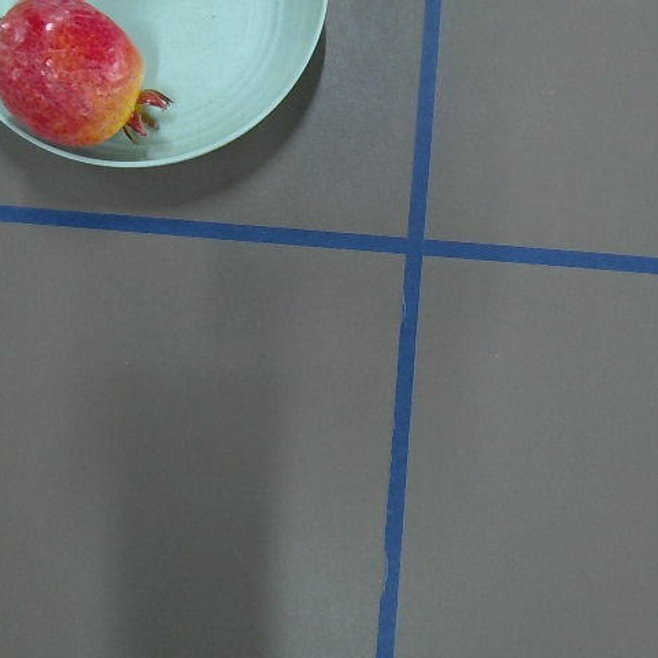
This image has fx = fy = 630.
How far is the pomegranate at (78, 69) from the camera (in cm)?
32.9
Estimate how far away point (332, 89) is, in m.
0.396
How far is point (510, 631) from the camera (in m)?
0.376
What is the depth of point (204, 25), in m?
0.391
